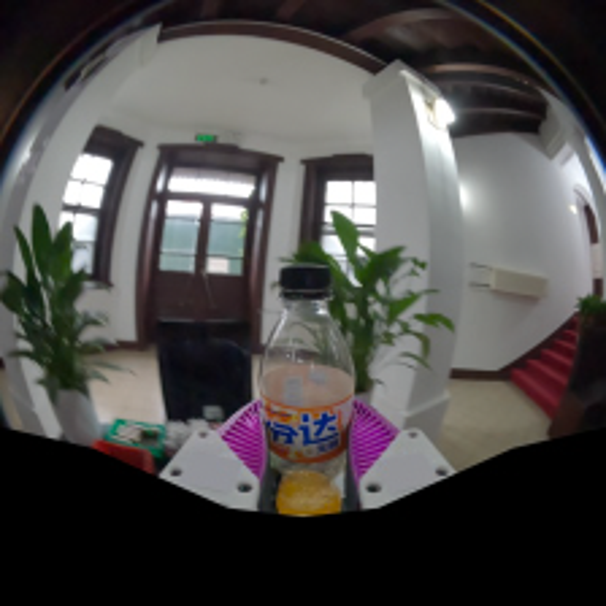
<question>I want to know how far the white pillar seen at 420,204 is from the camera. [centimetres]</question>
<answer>Somewhere near 109.4 centimetres.</answer>
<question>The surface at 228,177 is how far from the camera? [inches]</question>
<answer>132.1 inches from the camera.</answer>
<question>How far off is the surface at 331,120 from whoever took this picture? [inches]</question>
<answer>Close to 100.7 inches.</answer>
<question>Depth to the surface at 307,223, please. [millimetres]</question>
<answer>Maybe 3465 millimetres.</answer>
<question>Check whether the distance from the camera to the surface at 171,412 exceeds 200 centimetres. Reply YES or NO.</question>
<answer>NO</answer>
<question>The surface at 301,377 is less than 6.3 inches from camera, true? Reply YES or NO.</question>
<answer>YES</answer>
